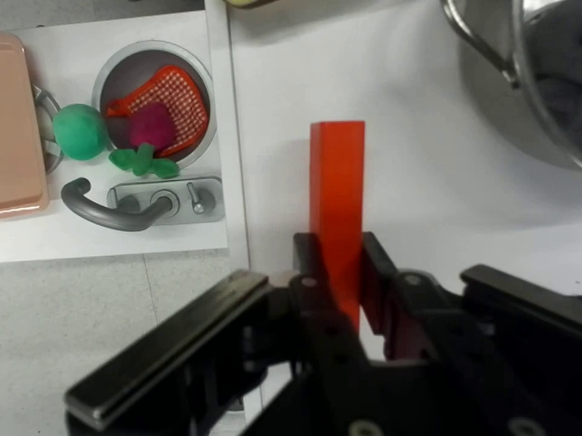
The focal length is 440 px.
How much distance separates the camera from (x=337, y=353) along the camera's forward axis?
93mm

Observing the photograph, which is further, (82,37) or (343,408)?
(82,37)

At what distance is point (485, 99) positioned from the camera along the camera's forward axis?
19.7 centimetres

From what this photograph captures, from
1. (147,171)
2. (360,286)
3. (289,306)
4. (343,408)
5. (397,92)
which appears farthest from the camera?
(147,171)

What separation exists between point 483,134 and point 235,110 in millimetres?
109

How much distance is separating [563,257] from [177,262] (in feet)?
3.081

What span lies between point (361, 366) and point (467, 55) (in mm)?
154

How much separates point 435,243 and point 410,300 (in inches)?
3.83

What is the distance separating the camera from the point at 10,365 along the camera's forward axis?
1.114 meters

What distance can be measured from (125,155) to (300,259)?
0.469 m

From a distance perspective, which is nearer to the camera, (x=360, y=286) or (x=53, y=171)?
(x=360, y=286)

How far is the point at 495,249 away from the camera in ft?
0.698

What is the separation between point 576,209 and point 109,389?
21.0 cm

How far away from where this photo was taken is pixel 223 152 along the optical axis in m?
0.192

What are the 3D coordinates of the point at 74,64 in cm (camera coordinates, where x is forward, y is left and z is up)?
(53.6, 26.9, 19.1)

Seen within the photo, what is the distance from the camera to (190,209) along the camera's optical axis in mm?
568

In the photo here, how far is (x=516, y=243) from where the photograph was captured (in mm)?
213

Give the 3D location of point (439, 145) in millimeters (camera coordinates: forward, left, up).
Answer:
(202, -65, 32)

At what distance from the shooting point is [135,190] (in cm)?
56.4

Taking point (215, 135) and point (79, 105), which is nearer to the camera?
point (79, 105)

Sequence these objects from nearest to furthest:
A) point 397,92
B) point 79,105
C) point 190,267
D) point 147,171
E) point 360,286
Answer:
point 360,286
point 397,92
point 79,105
point 147,171
point 190,267

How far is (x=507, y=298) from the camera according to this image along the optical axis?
0.396 ft

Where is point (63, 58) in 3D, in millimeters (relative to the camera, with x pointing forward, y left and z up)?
(533, 282, 198)
